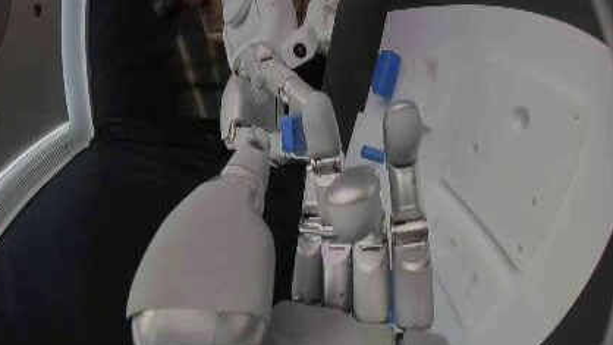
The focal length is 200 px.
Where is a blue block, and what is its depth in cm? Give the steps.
Location: (384, 77)
Opposite edges: (380, 96), (391, 52)
Span in pixels = √((391 - 380)² + (96 - 52)²) = 45 px
True span ≈ 5.7 cm
Distance = focal length · true span / span in pixels = 200 · 5.7 / 45 = 25.3 cm
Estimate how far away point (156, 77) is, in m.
1.132
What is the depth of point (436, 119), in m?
0.187
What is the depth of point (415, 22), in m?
0.213
